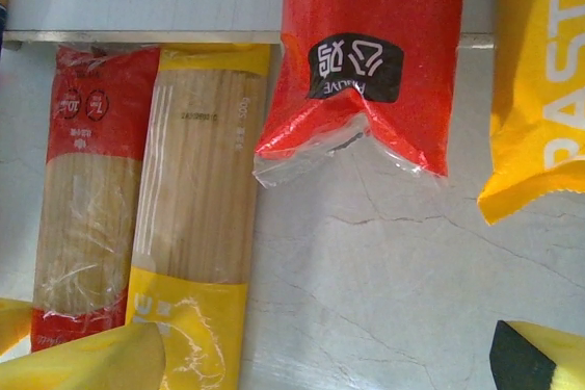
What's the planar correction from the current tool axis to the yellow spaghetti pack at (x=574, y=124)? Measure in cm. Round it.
7 cm right / 4 cm up.
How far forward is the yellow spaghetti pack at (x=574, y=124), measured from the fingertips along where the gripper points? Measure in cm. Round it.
5 cm.
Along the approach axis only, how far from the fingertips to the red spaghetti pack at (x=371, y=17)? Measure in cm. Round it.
8 cm.
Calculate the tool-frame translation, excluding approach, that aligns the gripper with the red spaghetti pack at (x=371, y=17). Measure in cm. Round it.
2 cm right / 6 cm up.
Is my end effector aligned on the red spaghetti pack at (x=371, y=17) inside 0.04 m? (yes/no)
No.
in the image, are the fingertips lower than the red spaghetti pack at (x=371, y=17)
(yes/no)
Yes.
